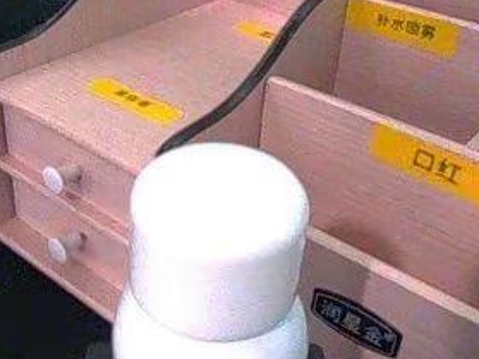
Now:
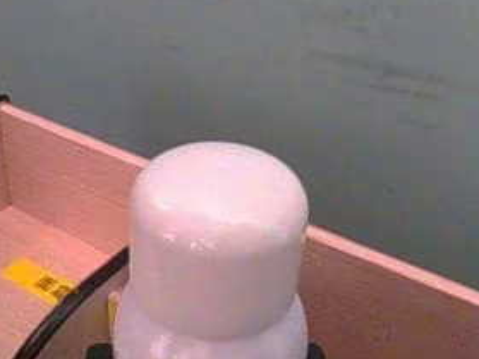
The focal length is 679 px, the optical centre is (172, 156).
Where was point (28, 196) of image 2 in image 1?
out of view
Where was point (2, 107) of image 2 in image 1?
out of view
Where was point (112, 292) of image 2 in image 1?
out of view
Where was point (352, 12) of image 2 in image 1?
out of view
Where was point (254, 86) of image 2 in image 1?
out of view
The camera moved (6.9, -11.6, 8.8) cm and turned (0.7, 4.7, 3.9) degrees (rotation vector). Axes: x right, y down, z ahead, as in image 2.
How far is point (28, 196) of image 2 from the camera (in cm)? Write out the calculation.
Same point in image 1: out of view, so can't triangulate
Estimated depth ≈ 31.5 cm
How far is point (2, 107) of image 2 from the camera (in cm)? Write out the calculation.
Same point in image 1: out of view, so can't triangulate
Estimated depth ≈ 30.0 cm
